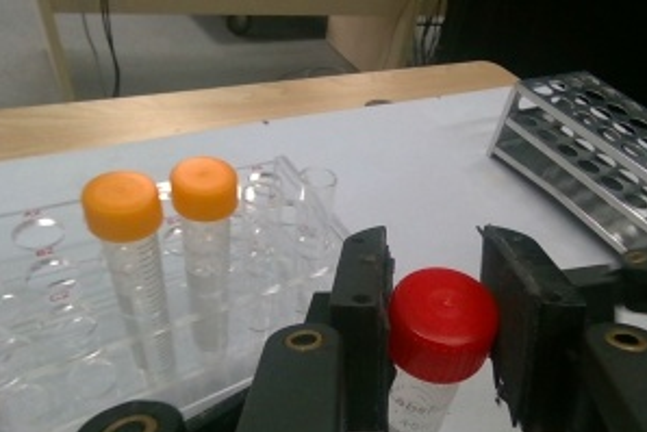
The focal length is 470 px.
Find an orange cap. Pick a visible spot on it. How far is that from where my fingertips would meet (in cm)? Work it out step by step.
Where the fingertips would meet: at (428, 269), depth ≈ 11.2 cm
Orange cap: at (122, 209), depth ≈ 13.3 cm
Ahead = object depth − fingertip depth = 13.3 − 11.2 = 2.1 cm
Right of the fingertips ≈ -8.5 cm
Down from the fingertips ≈ -1.7 cm
Straight-line distance = √(ahead² + right² + down²) = √(2.1² + (-8.5)² + (-1.7)²) = 8.9 cm
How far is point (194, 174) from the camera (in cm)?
14.8
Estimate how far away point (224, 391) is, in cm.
22.6
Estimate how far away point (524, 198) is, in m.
0.40
